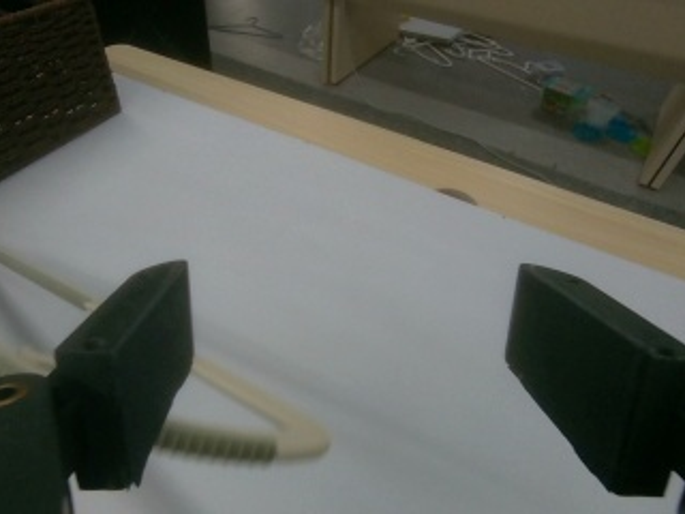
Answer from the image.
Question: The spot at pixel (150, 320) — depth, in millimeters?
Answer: 76

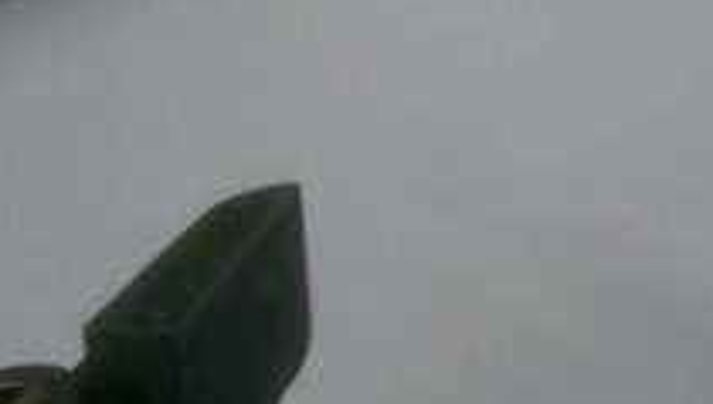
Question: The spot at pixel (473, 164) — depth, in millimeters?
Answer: 296

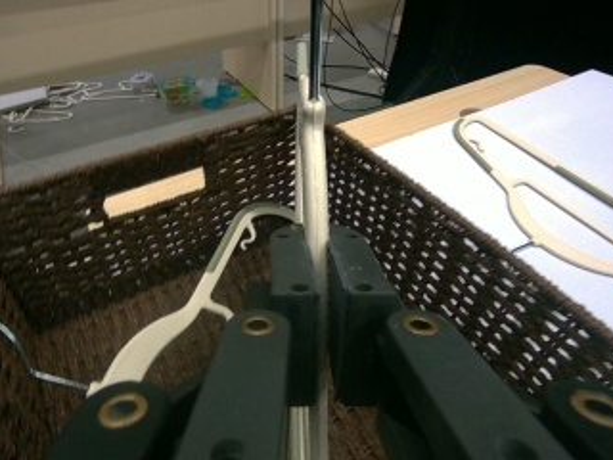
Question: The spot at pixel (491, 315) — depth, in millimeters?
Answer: 244

